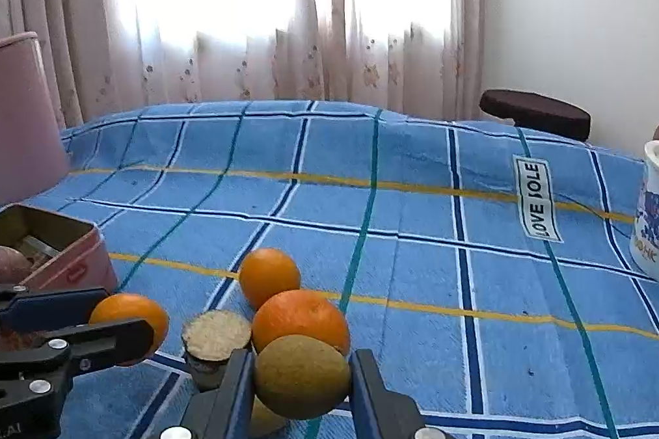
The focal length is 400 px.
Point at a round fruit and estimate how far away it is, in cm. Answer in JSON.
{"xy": [302, 378], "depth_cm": 10.7}
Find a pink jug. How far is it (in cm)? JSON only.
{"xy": [9, 125], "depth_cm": 38.7}
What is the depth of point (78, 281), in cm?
22.7
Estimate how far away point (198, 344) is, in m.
0.18
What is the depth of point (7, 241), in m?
0.30
